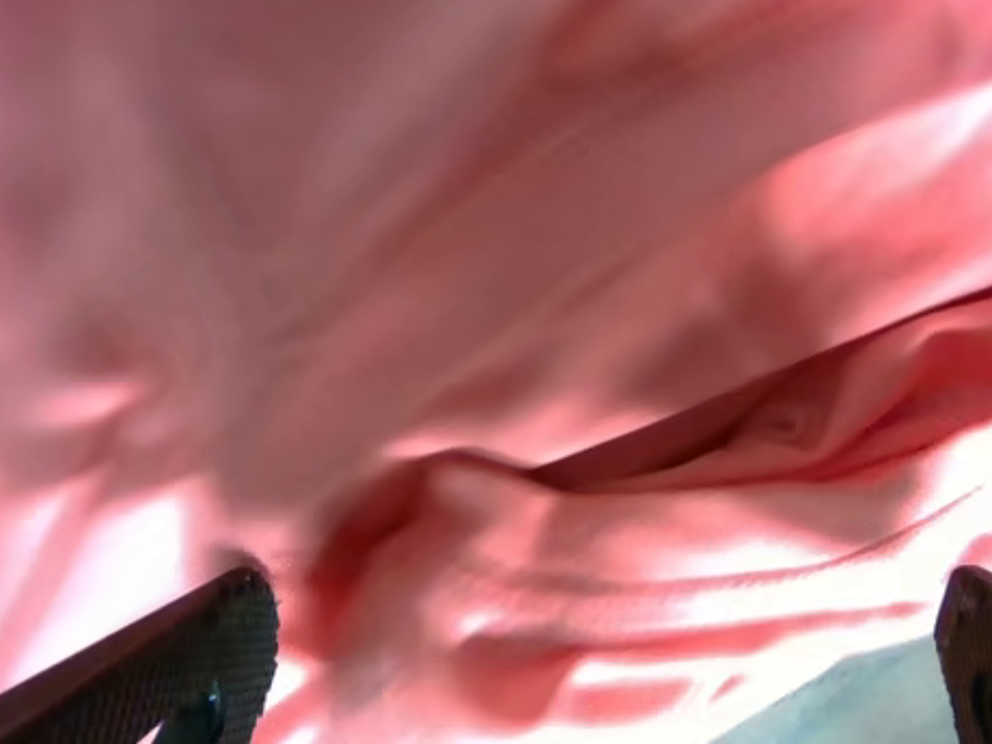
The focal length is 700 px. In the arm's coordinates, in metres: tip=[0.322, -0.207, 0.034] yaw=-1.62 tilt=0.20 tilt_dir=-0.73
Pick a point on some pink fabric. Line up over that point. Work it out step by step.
Pink fabric: pixel (352, 223)
Spot straight below the gripper: (570, 512)
Gap right in the picture ≈ -0.033 m
Gap up in the picture ≈ 0.048 m
Picture right, in the arm's axes = (cos(yaw), sin(yaw)) = (cos(-1.62), sin(-1.62)) = (-0.049, -0.999)
Picture up, in the arm's axes = (-sin(yaw), cos(yaw)) = (0.999, -0.049)
Move = gap right × picture right + gap up × picture up = -0.033 × (-0.049, -0.999) + 0.048 × (0.999, -0.049) = (0.050, 0.031) m
Goal = tip + move = (0.322, -0.207) + (0.050, 0.031) = (0.372, -0.176) m
Length of the move = √(0.050² + 0.031²) = 0.059 m
Lined up to begin with (within 0.02 m)? 0.059 ≥ 0.02, so no
